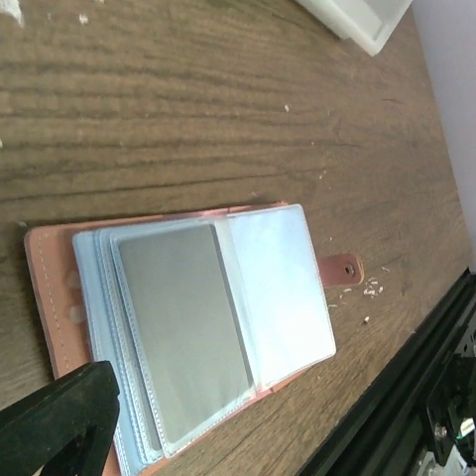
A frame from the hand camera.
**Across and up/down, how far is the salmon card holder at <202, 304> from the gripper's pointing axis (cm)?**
It's 4.2 centimeters to the left and 3.1 centimeters down in the gripper's frame.

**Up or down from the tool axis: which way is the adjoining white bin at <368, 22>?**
Shift up.

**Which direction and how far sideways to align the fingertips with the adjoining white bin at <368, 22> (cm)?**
I'd say 6.6 centimeters to the right.

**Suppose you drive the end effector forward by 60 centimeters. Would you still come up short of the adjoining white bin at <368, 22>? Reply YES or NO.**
NO.

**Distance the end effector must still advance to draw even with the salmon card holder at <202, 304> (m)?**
0.079 meters in the pointing direction.

